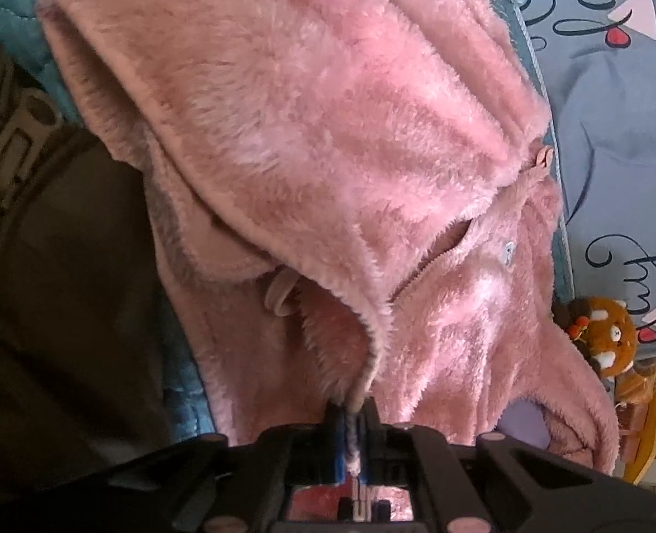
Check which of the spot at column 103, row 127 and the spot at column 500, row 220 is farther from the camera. The spot at column 500, row 220.
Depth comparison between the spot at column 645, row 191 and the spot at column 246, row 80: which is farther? The spot at column 645, row 191.
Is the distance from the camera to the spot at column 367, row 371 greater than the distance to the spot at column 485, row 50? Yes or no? No.
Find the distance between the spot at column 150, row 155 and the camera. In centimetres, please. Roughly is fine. 11 cm.
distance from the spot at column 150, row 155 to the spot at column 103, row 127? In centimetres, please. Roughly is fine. 2 cm.
